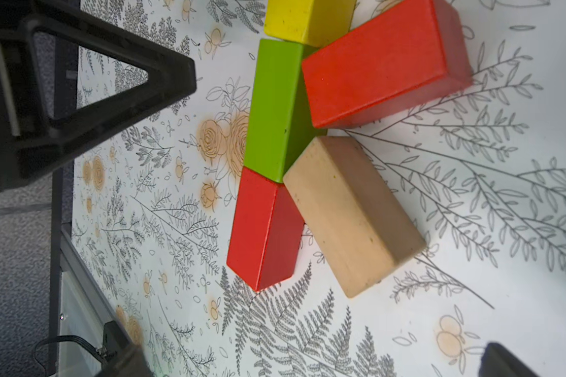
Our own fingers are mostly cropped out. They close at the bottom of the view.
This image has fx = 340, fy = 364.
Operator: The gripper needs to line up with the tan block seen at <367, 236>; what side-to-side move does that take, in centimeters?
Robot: 2 cm right
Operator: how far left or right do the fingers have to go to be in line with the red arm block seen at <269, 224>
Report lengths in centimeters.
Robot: 2 cm left
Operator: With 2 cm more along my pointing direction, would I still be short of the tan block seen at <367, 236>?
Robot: Yes
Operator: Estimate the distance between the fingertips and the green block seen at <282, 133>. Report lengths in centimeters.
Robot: 9 cm
